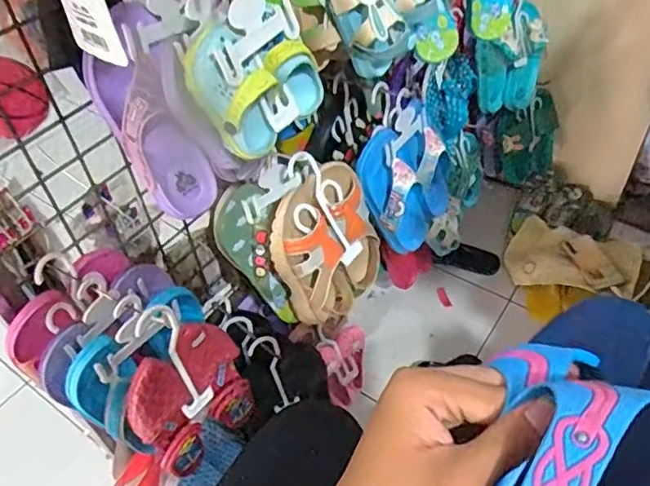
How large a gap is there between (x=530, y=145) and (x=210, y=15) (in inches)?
38.71

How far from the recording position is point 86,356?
22.84 inches

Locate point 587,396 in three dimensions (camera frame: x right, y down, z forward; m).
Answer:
(0.118, 0.069, 0.251)

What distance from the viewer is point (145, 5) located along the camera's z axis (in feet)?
1.719

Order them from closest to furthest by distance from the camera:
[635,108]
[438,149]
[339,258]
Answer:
[339,258] < [438,149] < [635,108]

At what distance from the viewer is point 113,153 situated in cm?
64.8

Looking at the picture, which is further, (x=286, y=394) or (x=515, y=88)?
(x=515, y=88)

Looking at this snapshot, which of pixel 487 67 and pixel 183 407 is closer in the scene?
pixel 183 407

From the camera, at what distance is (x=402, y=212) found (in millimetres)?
809

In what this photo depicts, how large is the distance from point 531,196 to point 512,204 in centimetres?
6.1

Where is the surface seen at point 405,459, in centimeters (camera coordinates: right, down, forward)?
(3.9, 10.5, 27.0)

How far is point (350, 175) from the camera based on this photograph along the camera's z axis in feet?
2.440

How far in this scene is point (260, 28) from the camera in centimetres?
50.0

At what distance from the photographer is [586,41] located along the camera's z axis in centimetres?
124.1

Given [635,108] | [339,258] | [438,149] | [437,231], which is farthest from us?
[635,108]

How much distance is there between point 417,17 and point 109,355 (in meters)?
0.540

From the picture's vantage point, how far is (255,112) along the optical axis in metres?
0.523

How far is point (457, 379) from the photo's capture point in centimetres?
29.2

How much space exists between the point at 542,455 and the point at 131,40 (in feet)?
1.585

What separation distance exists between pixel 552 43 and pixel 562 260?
495 mm

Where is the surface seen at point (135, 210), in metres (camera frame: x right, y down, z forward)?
(-0.251, -0.043, 0.738)

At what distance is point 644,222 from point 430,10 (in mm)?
1042

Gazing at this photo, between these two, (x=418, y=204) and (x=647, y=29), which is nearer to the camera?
(x=418, y=204)
